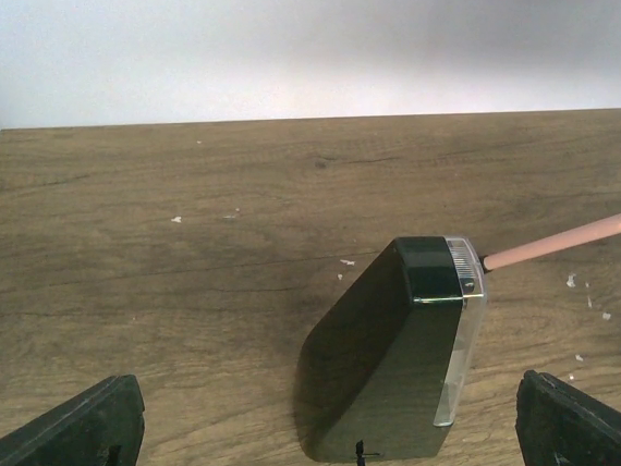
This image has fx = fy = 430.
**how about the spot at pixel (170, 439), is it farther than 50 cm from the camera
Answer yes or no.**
No.

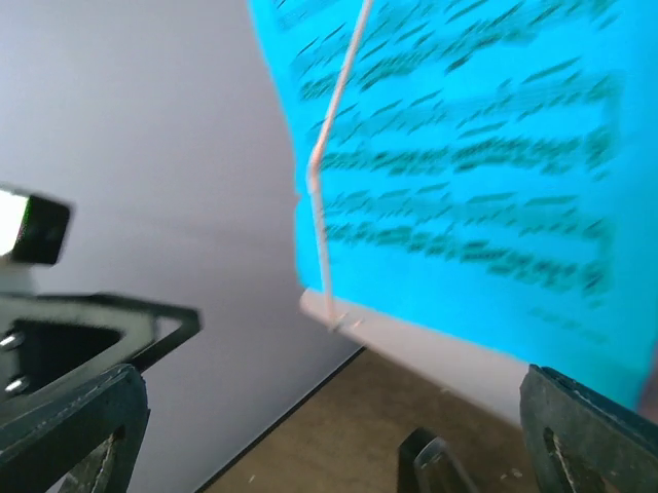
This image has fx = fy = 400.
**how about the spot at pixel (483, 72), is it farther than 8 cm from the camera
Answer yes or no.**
Yes.

